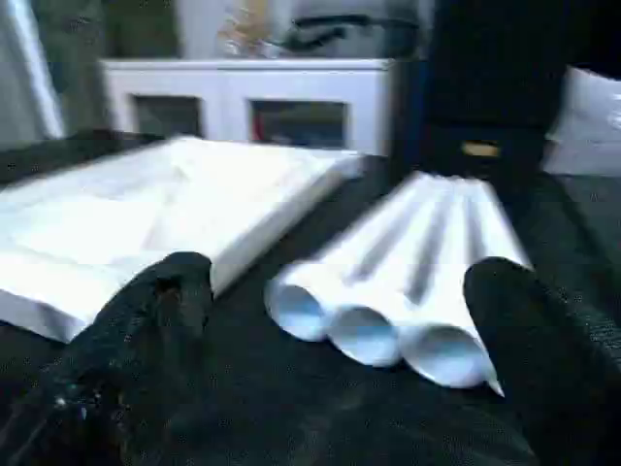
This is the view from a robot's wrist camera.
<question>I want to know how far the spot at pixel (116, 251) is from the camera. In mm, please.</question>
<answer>416</answer>
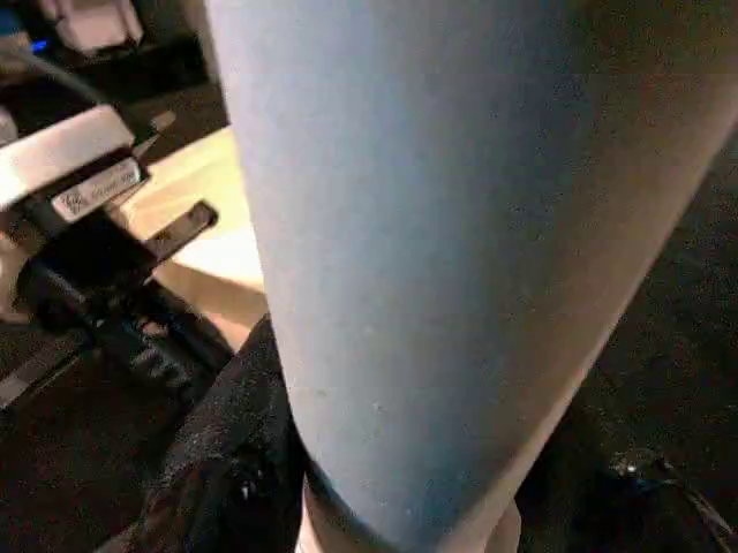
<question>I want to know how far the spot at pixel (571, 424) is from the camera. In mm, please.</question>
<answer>77</answer>
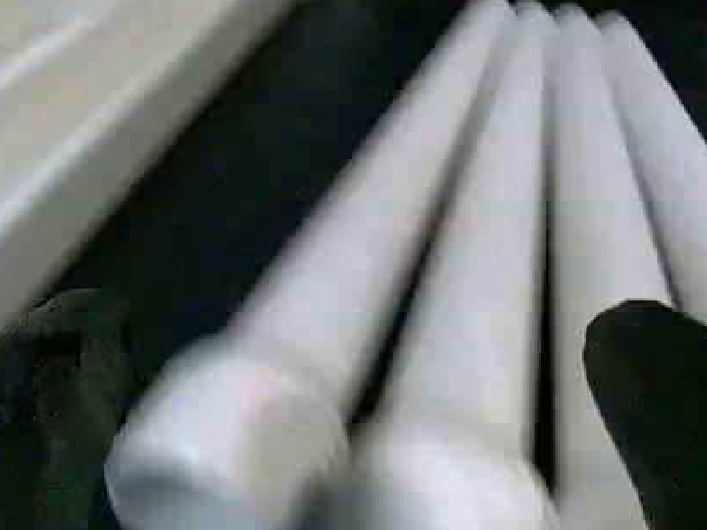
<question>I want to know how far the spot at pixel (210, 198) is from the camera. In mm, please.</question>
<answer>314</answer>
